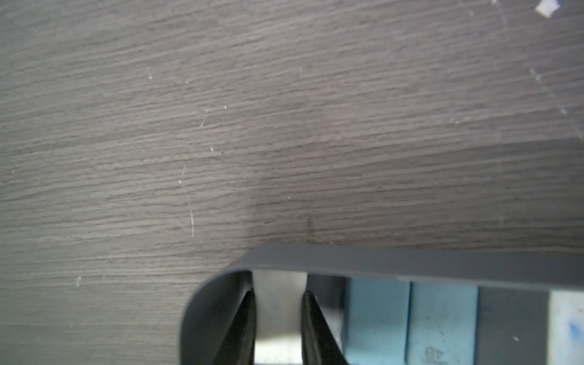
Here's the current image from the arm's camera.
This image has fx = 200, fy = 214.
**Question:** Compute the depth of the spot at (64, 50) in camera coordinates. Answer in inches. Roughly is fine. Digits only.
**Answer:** 4

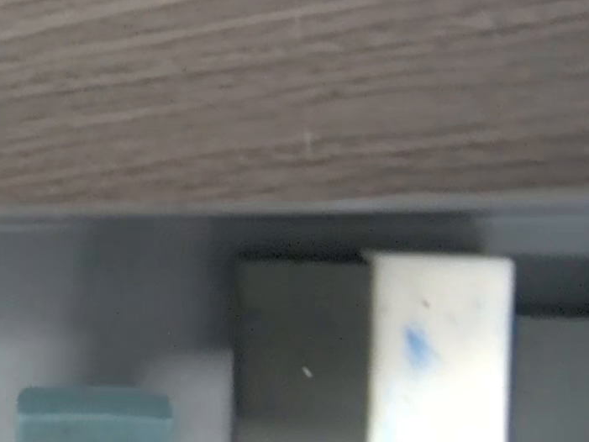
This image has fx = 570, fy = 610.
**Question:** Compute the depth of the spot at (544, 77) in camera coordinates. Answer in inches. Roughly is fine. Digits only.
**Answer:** 5

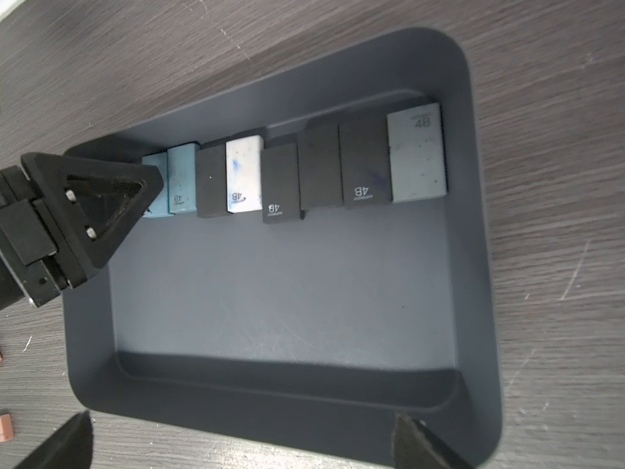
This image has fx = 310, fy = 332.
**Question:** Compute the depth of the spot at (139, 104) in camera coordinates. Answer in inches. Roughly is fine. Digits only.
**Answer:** 10

